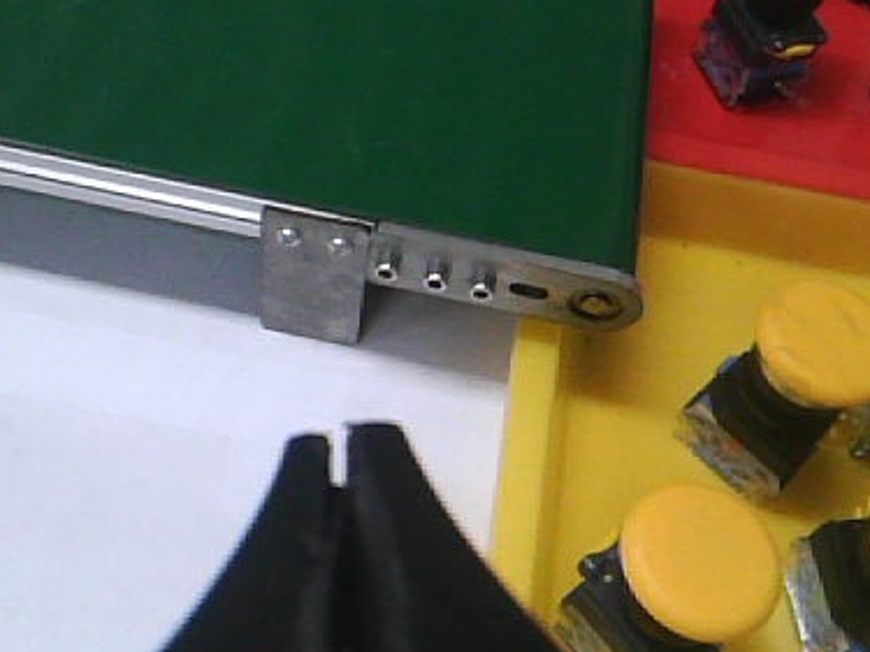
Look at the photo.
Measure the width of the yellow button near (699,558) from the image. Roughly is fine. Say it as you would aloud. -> four centimetres
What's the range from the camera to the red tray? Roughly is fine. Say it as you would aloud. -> forty-five centimetres
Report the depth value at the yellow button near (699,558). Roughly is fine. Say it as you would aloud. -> twenty-seven centimetres
